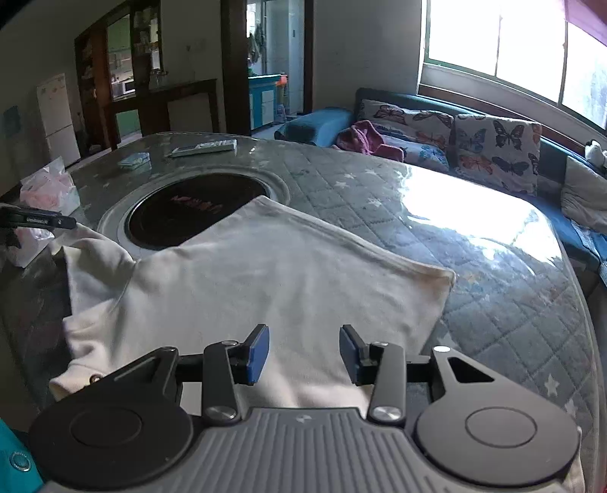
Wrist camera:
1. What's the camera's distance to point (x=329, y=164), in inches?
The camera is 21.8in from point (x=329, y=164).
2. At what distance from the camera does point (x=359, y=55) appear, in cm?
That's 160.3cm.
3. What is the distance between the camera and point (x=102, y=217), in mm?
It's 408mm away.
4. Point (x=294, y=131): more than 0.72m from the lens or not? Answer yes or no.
yes
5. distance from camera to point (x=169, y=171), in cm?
Depth: 54.5cm.
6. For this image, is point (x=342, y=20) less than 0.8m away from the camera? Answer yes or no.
no
